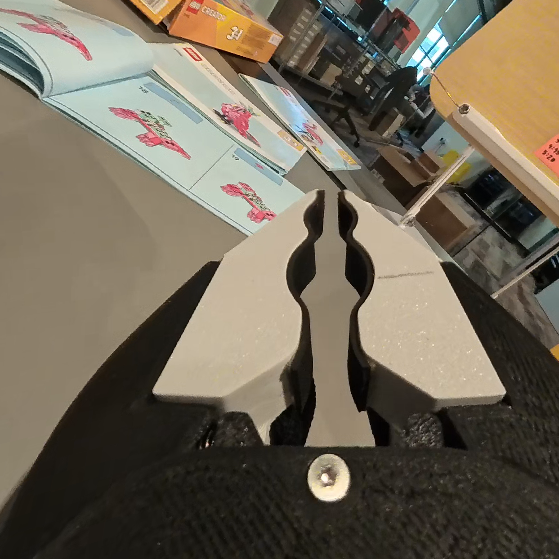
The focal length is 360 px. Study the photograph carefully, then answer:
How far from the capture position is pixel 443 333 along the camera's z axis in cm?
7.4

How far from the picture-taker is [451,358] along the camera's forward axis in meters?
0.070

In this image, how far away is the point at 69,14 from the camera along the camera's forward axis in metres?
0.288

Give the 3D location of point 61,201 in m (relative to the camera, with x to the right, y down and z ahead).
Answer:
(-0.109, -0.042, 0.200)

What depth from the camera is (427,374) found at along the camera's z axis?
6.8 cm

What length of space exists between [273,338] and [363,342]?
0.061 feet

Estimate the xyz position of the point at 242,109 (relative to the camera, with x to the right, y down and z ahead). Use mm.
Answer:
(-42, -206, 421)

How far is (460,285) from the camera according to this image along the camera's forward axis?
0.084m

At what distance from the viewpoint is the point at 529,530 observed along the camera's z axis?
0.151 ft

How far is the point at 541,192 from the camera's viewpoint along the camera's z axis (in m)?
0.306

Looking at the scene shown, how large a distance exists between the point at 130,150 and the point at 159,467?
240 mm

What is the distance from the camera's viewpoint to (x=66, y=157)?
219 millimetres

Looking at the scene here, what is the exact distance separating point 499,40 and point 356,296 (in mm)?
338

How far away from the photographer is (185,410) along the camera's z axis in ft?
0.229

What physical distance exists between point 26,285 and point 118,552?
14.3 centimetres

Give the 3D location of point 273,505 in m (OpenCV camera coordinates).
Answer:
(0.000, 0.029, 0.053)

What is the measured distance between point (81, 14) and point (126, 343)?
0.346 metres
